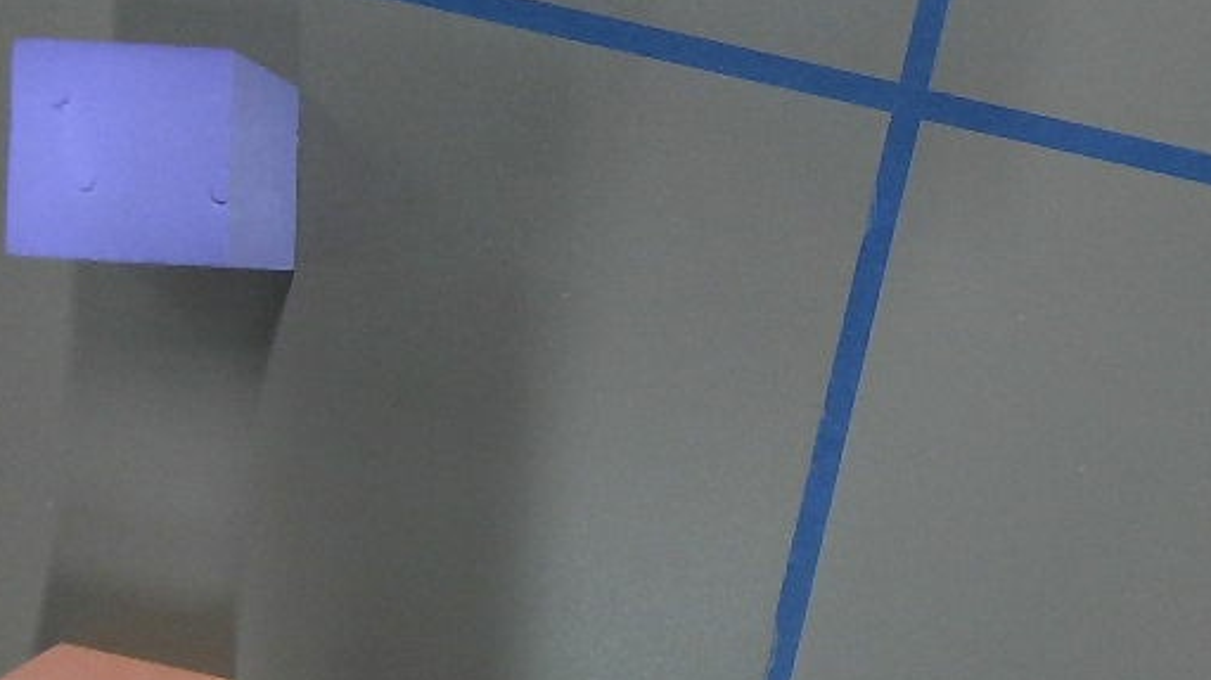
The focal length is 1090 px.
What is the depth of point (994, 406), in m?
0.371
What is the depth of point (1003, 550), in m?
0.373
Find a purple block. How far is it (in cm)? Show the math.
Location: (152, 155)
Endpoints: (148, 260), (159, 45)
Size in pixels = sqrt((159 - 148)^2 + (260 - 45)^2) = 215 px
Physical size: about 6.0 cm
Depth = focal length * physical size / size in pixels = 1090 * 6.0 / 215 = 30.4 cm
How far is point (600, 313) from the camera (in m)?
0.367
